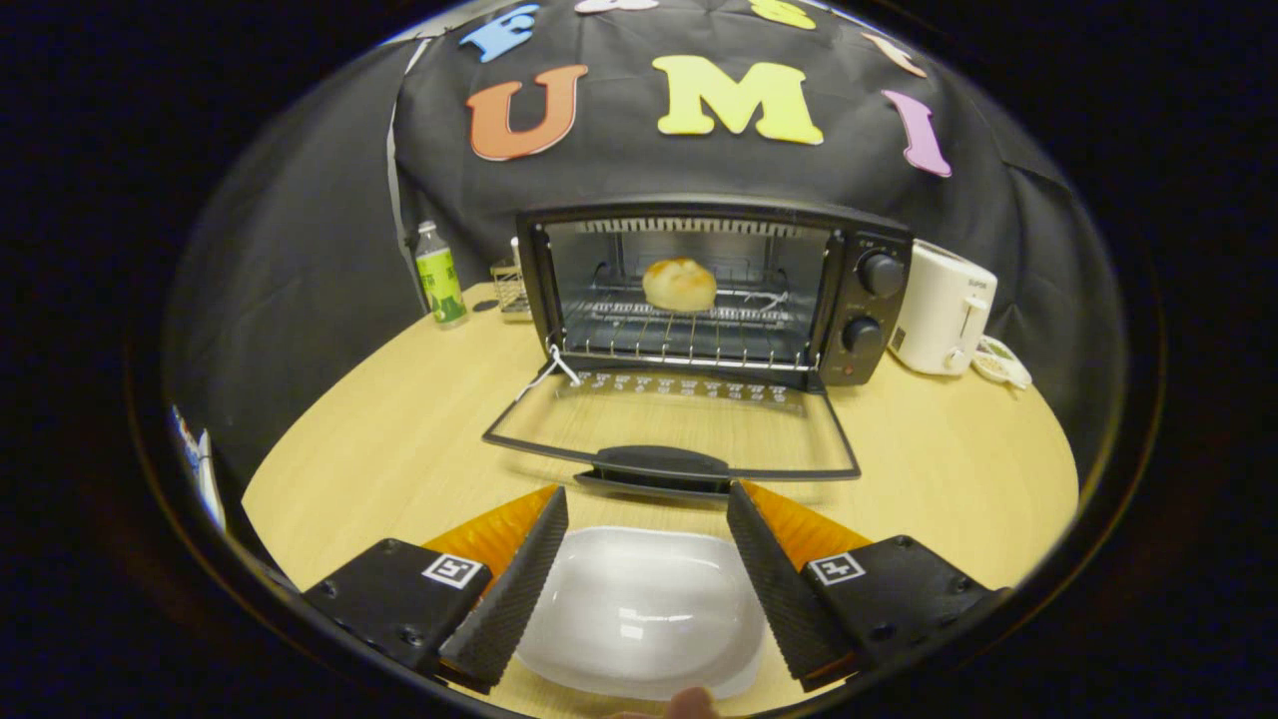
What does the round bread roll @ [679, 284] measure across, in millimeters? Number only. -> 68
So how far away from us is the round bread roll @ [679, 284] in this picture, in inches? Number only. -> 11.0
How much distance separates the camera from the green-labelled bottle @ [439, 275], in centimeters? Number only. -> 39.5
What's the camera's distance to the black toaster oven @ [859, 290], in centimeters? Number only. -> 20.9
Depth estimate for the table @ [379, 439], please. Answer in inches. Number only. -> 8.6
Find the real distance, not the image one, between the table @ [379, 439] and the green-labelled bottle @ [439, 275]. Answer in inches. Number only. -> 11.9
